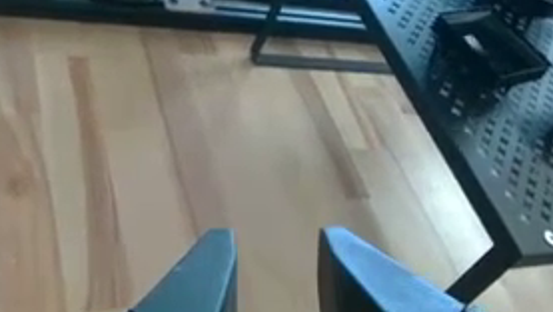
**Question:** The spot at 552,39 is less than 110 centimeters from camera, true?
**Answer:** yes

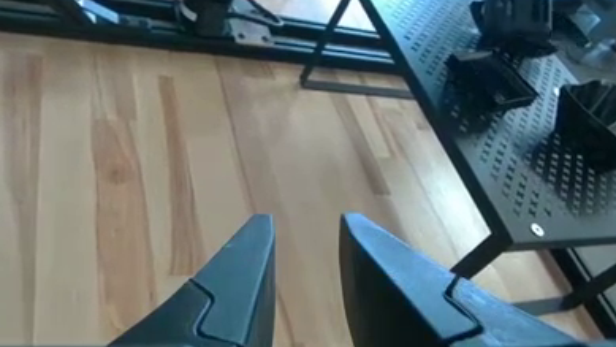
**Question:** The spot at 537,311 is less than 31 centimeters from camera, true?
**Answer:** no

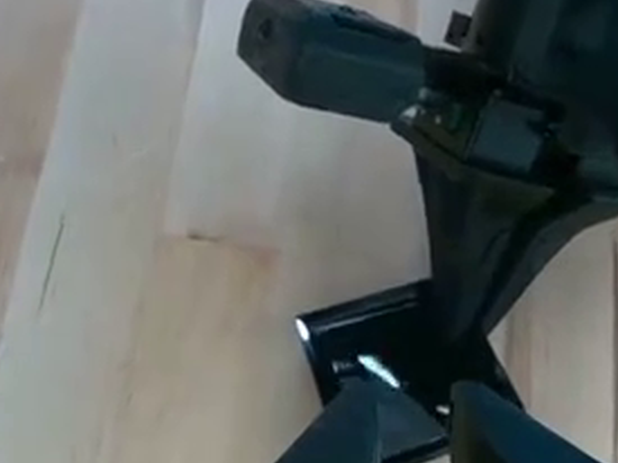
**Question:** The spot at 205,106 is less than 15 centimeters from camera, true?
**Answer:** no

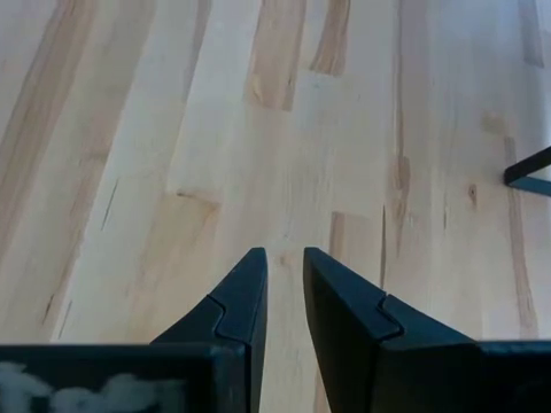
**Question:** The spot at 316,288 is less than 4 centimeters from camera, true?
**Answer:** no

